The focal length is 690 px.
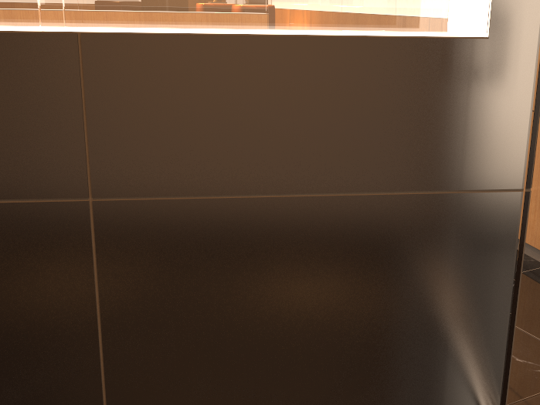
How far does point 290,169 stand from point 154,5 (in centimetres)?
66

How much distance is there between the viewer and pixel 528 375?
2394mm

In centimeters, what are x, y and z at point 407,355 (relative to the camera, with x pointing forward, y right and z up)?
(249, 50, -56)

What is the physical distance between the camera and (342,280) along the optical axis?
2383mm

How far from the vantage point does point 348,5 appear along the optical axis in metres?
2.12

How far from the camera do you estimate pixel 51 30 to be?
2.07 meters

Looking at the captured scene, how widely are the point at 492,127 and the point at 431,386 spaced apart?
988 millimetres

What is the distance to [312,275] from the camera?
2.37 metres

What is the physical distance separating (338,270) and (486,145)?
0.66m

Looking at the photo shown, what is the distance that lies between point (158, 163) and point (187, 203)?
0.53 feet

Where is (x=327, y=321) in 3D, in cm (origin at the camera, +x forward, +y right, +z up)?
(242, 21, -42)

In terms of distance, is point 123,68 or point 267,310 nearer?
point 123,68

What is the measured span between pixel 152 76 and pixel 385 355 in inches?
50.3

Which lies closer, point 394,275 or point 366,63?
point 366,63

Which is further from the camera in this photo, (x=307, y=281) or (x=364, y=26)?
(x=307, y=281)

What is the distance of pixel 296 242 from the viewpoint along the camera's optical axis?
233 centimetres

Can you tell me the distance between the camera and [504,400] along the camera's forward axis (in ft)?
8.38

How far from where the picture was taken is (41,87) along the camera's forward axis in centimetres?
211

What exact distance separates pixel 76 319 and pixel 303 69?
1.12 metres

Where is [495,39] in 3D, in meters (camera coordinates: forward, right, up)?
(2.19, 0.73, 0.53)

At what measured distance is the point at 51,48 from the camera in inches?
81.8
